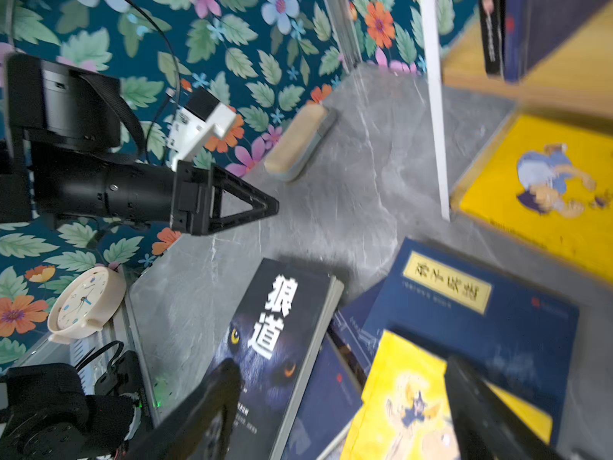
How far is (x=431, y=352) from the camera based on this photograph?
0.841 ft

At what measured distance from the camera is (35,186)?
0.814 feet

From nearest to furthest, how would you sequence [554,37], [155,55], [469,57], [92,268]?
[554,37], [469,57], [155,55], [92,268]

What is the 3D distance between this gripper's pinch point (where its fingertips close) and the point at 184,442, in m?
0.048

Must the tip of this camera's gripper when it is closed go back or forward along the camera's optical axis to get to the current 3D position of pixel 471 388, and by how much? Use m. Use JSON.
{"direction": "back", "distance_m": 0.023}

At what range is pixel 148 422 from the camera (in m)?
0.399

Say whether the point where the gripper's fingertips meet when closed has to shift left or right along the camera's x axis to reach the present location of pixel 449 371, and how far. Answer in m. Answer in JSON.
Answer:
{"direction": "right", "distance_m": 0.038}

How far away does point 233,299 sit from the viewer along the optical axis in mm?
447

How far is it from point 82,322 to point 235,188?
1.458ft

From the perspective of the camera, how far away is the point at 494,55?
151 mm

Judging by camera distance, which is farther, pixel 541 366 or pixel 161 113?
pixel 161 113

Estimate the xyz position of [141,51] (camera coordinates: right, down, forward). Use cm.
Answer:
(-28.0, -29.0, 47.9)

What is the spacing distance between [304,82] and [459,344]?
2.103 feet

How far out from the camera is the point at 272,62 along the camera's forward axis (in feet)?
1.963

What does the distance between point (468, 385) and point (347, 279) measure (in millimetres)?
299

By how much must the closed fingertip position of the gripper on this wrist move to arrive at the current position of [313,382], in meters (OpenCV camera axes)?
(-0.001, 0.113, 0.203)

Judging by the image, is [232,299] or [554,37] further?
[232,299]

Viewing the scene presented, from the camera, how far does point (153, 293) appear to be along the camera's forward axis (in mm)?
540

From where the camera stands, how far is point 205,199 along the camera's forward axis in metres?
0.257

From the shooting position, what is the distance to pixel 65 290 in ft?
1.917

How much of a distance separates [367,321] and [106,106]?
32.0 cm

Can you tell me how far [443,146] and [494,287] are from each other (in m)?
0.153

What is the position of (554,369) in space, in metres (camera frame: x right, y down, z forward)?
(0.223, 0.119, 0.210)

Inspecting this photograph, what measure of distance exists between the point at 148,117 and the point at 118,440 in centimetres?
48.5

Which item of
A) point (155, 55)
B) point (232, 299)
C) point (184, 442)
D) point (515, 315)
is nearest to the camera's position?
point (184, 442)

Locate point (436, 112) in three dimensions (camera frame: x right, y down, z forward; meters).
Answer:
(0.118, -0.100, 0.219)

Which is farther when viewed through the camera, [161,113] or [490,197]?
[161,113]
